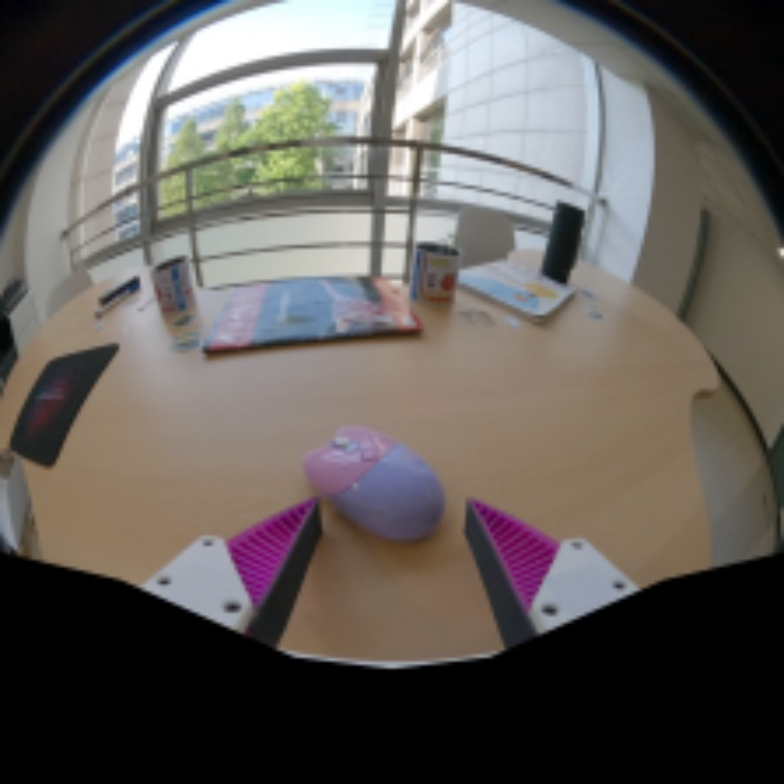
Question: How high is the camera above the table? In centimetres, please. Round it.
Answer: 20

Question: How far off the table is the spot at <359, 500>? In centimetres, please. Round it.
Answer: 3

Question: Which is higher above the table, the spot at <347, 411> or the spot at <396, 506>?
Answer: spot at <396, 506>

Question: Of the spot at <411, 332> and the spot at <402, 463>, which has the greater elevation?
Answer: spot at <402, 463>

